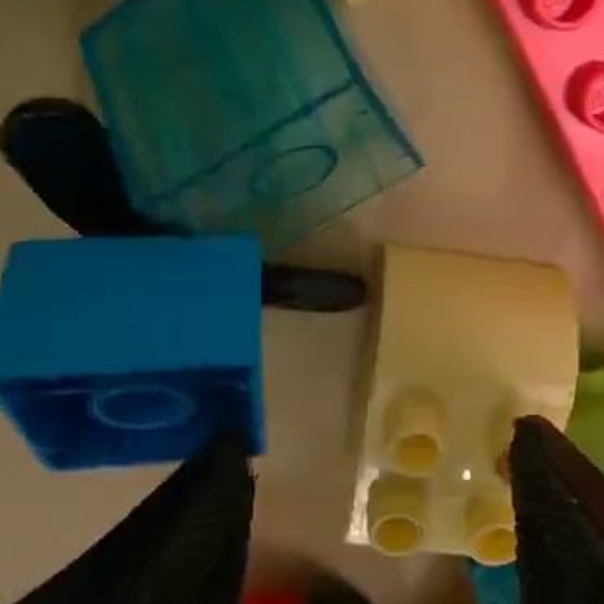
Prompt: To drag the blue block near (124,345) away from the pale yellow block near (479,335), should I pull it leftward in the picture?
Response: yes

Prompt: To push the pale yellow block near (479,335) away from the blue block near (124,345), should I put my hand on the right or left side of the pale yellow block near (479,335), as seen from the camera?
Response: left

